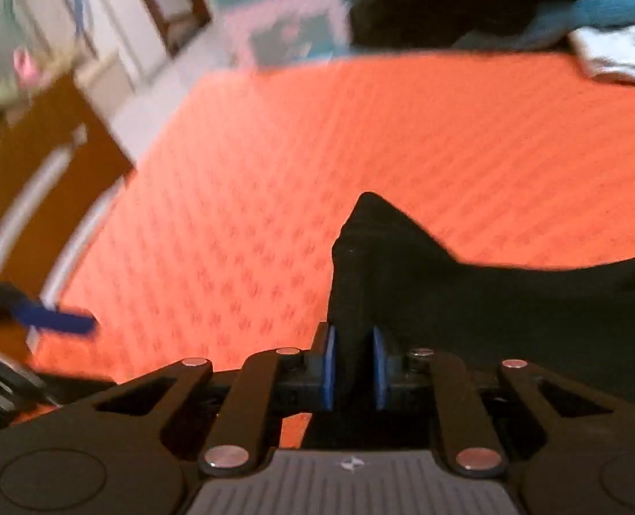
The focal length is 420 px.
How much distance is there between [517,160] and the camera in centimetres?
34.1

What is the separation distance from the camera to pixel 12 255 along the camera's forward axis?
0.508 m

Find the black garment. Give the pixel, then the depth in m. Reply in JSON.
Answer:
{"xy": [564, 315], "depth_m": 0.204}

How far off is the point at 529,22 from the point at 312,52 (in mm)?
289

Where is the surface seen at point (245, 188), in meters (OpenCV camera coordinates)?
(-0.071, -0.067, 0.412)

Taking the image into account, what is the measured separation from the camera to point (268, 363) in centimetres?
9.3

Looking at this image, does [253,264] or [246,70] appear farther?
[246,70]

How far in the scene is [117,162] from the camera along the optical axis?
64.5 cm

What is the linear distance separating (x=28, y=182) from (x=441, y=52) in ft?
1.998

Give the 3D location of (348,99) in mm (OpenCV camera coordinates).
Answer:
(33, -176, 458)

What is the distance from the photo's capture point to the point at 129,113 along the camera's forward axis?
241.6 centimetres

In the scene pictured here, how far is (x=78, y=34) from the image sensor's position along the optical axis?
2351 millimetres

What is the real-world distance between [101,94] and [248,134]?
8.003ft

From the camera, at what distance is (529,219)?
30.4 cm

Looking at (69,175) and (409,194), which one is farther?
(69,175)

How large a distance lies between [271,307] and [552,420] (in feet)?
0.882

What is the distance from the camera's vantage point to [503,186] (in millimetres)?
330

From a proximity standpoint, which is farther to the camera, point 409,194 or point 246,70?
point 246,70
